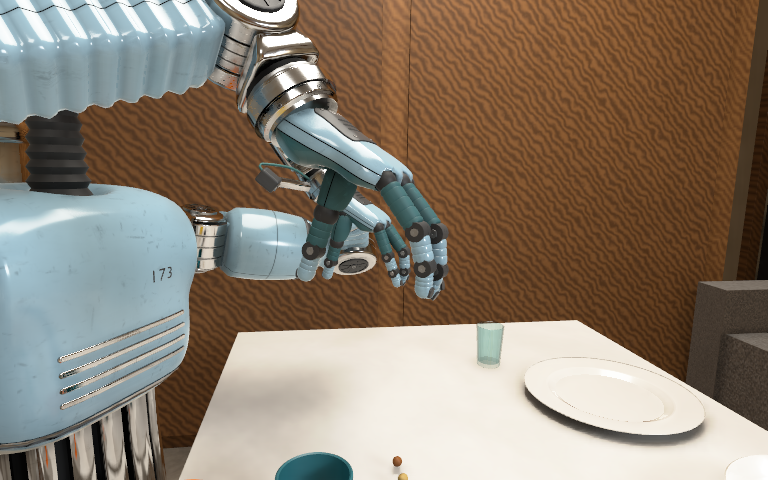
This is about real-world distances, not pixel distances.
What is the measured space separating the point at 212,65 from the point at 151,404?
563 millimetres

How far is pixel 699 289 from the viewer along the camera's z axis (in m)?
2.107

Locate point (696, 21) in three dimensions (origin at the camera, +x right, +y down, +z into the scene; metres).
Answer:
(1.329, -0.929, 2.038)

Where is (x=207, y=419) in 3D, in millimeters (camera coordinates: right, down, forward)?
(-302, 307, 819)

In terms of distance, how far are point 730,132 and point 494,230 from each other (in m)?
1.183

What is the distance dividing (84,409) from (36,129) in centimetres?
33.1

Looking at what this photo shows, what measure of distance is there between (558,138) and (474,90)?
1.377ft

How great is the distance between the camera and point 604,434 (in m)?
0.795

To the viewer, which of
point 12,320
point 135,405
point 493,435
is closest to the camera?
point 12,320

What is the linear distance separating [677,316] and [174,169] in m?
2.301

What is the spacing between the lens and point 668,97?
2072 millimetres

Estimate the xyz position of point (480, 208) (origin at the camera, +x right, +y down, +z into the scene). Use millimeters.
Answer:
(406, -133, 2017)

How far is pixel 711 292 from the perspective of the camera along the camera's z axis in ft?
6.709

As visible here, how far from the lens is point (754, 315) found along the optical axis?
201.0 cm

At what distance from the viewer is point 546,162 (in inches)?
79.97

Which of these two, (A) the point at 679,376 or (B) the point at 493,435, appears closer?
(B) the point at 493,435

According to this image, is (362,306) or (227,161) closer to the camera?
(227,161)

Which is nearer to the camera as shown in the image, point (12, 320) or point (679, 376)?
point (12, 320)

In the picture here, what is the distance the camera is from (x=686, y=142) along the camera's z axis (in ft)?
6.953

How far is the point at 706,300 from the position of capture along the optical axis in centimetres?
207.1

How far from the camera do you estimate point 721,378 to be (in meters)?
2.028

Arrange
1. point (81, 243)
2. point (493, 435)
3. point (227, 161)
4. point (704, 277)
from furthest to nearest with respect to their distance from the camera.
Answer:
point (704, 277) → point (227, 161) → point (493, 435) → point (81, 243)

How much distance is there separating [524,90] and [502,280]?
2.627ft
